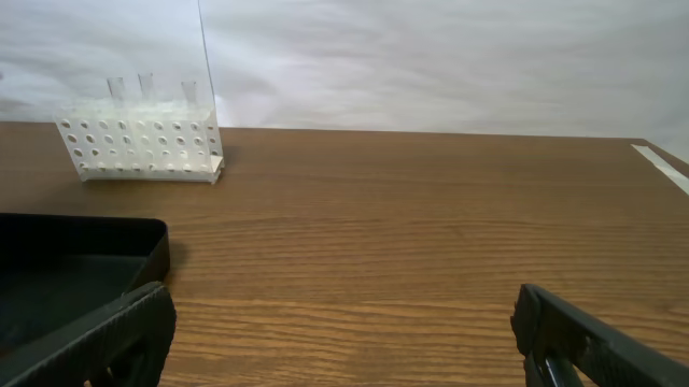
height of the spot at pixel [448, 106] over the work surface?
Its height is 1.9 inches.
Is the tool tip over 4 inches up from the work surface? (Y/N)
Y
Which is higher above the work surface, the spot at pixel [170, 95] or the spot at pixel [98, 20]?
The spot at pixel [98, 20] is higher.
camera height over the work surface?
The camera is at 9.8 inches.
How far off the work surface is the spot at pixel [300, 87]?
Its height is 2.9 inches.
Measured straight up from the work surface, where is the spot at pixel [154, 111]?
Its height is 3.5 inches.
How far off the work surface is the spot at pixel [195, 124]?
It's 3.2 inches up.
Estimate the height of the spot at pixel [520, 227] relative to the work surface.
It's 0.0 inches up.
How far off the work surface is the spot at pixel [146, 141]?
It's 2.3 inches up.
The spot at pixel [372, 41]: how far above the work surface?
It's 5.9 inches up.
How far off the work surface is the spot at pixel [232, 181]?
It's 0.0 inches up.
